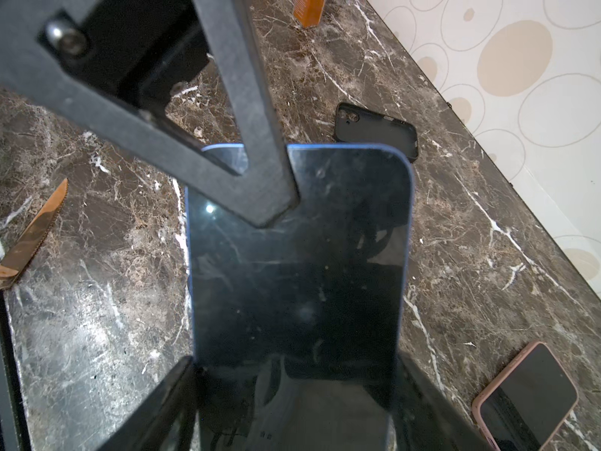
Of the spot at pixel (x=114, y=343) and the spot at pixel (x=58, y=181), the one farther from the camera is the spot at pixel (x=58, y=181).
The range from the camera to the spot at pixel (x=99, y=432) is 22 centimetres.
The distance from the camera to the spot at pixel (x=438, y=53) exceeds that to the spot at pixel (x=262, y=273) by 44 centimetres.
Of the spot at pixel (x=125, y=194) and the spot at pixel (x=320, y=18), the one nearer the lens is the spot at pixel (x=125, y=194).
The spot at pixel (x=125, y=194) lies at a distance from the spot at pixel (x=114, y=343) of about 15 centimetres.
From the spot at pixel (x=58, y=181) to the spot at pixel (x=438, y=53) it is 67 centimetres.
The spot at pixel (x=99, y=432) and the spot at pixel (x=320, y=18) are 64 centimetres apart.
